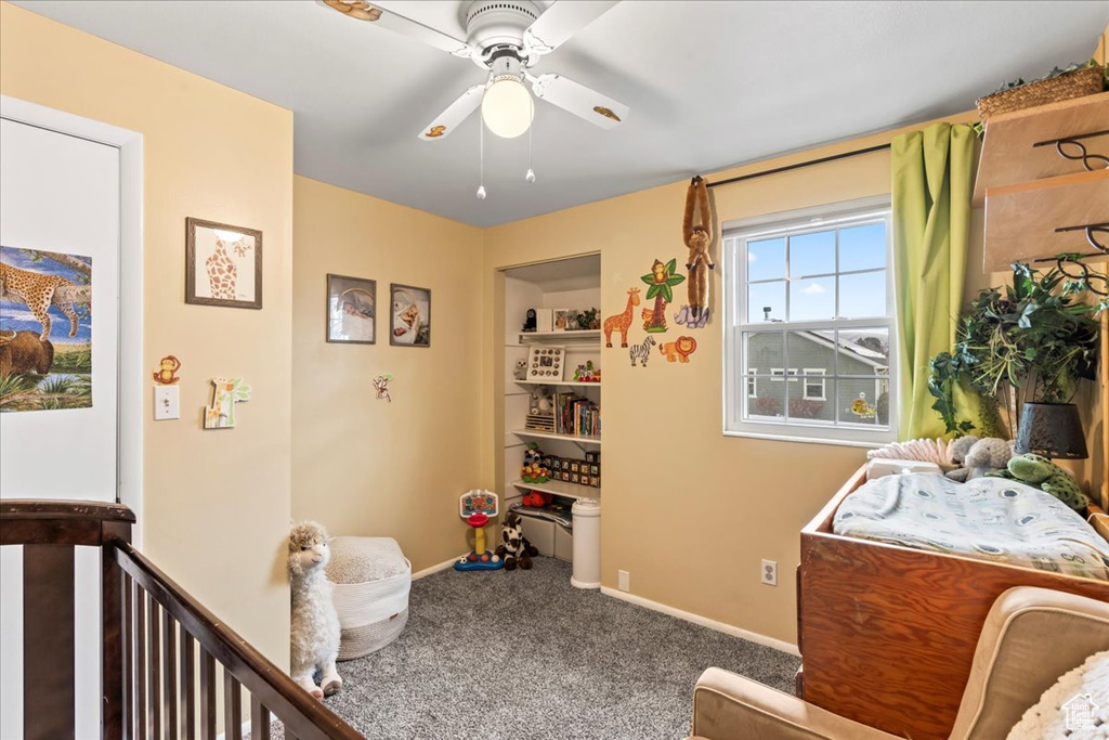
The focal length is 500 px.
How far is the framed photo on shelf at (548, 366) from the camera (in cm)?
381.4
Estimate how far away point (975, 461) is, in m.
1.627
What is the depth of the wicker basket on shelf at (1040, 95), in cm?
87.9
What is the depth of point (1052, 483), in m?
1.335
